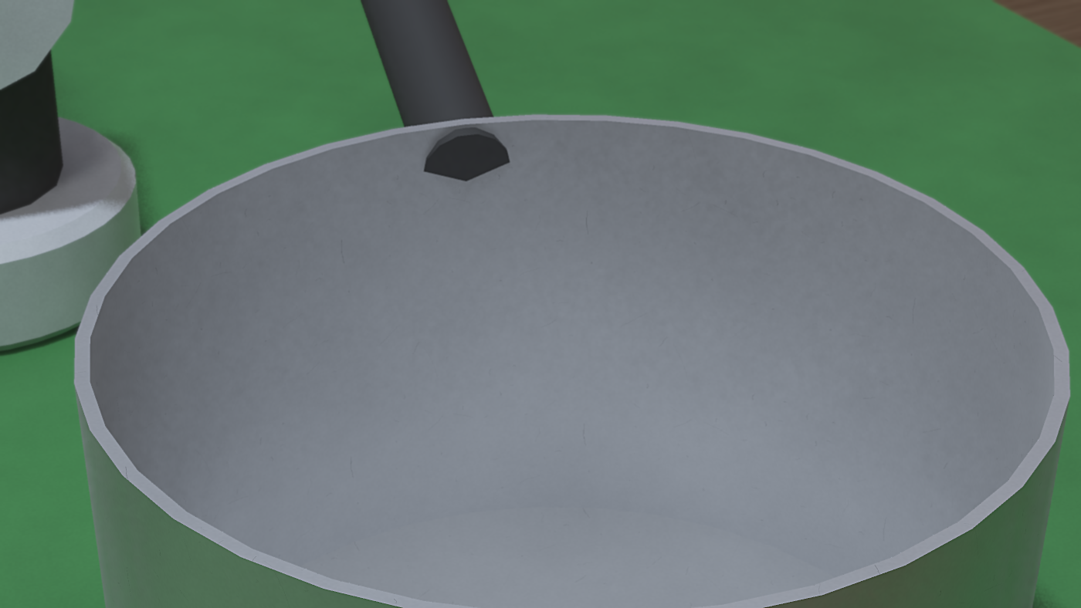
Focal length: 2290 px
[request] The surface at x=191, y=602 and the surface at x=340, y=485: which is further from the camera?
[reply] the surface at x=340, y=485
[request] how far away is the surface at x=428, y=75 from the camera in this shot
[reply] 56.5 cm
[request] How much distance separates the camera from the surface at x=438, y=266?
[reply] 56.3 cm
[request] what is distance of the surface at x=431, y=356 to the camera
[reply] 57.4 cm
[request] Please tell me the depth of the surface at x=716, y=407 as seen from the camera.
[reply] 57.8 cm
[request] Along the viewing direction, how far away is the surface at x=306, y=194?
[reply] 53.5 cm
